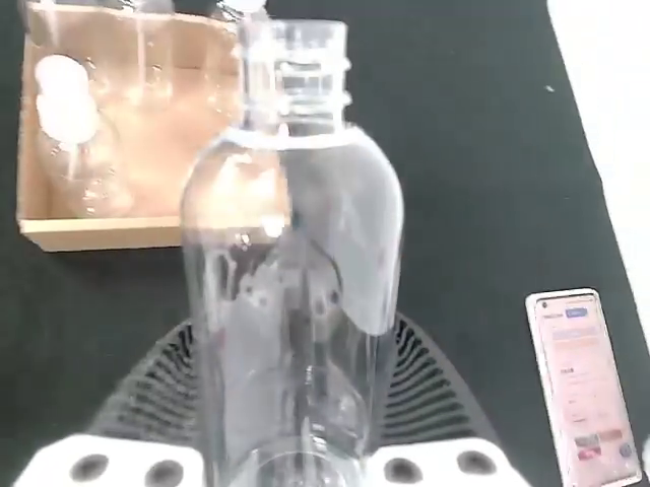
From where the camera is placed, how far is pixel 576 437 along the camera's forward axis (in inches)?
14.88

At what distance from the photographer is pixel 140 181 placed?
1.048ft

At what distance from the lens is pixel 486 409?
0.363 m

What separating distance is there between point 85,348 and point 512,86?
0.415 metres

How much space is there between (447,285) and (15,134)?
0.330 m

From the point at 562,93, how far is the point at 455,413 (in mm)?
454

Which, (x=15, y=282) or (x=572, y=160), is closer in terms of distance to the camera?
(x=15, y=282)

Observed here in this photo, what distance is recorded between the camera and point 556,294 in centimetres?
40.5

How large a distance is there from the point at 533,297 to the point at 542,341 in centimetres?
3.7

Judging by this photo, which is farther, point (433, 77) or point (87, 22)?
point (433, 77)

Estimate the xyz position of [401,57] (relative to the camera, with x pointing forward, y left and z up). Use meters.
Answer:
(0.411, -0.073, 0.160)

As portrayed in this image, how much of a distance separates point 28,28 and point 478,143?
0.356 meters

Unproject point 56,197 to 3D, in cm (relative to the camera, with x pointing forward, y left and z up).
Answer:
(30.4, 17.2, 2.6)

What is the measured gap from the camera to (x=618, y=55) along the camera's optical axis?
18.10 inches

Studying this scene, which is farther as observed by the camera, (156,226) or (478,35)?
(478,35)

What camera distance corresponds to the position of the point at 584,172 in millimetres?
453

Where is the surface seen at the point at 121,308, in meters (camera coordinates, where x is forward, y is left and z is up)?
(0.296, 0.126, -0.046)

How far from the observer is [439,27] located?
16.88 inches

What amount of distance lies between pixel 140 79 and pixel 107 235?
0.407 feet

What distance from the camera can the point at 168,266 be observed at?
309 mm

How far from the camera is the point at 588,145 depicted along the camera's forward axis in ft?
1.530
